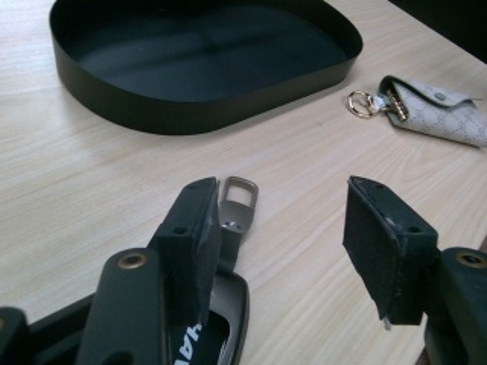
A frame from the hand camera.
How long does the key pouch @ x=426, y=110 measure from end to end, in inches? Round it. Approximately 5in.
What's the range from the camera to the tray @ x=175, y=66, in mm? Estimated at 266mm.
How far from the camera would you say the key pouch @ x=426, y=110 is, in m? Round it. It's roughly 0.30m from the lens.
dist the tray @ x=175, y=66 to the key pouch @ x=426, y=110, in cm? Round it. 22cm or so.
